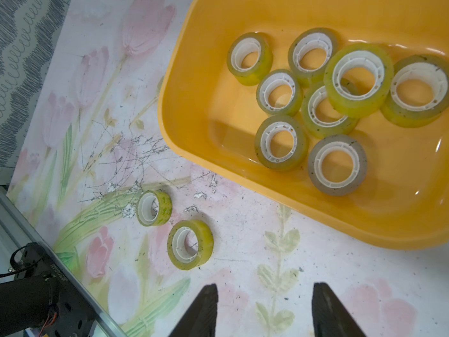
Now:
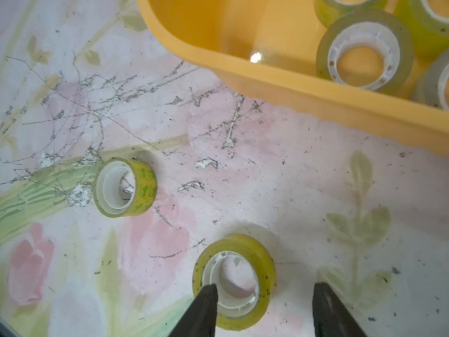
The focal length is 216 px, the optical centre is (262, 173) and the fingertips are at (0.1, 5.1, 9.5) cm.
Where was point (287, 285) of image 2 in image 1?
[241, 275]
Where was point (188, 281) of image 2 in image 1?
[186, 268]
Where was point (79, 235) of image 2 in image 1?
[128, 236]
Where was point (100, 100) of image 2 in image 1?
[143, 151]
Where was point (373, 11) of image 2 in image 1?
[285, 115]
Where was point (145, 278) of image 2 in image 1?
[162, 265]
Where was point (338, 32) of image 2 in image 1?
[267, 125]
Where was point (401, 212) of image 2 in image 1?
[305, 233]
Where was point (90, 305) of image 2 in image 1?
[132, 280]
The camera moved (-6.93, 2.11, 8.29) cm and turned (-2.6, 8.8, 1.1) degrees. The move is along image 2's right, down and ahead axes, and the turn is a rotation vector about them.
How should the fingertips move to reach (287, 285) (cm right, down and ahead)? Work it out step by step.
Same point in image 1: (241, 275)
Lens distortion: small
With the camera's turn undone = (241, 275) rotated by (2.6, -8.8, -1.1) degrees = (209, 266)
Parallax in x = 209 - 287 = -78 px
Pixels from centre = 209 - 262 = -53 px
Depth = (focal length * move right - pixels from centre * move ahead) / parallax = (216 * (-6.93) - (-53) * 8.29) / (-78) = (-1496.88 - (-439.37)) / (-78) = -1057.51 / (-78) = 13.6 cm
Right of the camera: about 1.6 cm
Down from the camera: about 6.6 cm
From the fingertips = (right, down, depth) - fingertips = (1.6, 6.6, 13.6) - (0.1, 5.1, 9.5) = (1.5, 1.5, 4.1) cm
Between the fingers? no
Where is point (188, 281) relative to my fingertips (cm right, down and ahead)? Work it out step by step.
Same point in image 1: (186, 268)
Lens distortion: small
With the camera's turn undone = (186, 268) rotated by (2.6, -8.8, -1.1) degrees = (150, 264)
Parallax in x = 150 - 188 = -38 px
Pixels from centre = 150 - 262 = -112 px
Depth = (focal length * move right - pixels from centre * move ahead) / parallax = (216 * (-6.93) - (-112) * 8.29) / (-38) = (-1496.88 - (-928.48)) / (-38) = -568.4 / (-38) = 15.0 cm
Right of the camera: about -5.2 cm
Down from the camera: about 7.0 cm
From the fingertips = (right, down, depth) - fingertips = (-5.2, 7.0, 15.0) - (0.1, 5.1, 9.5) = (-5.3, 1.9, 5.5) cm
Between the fingers? no
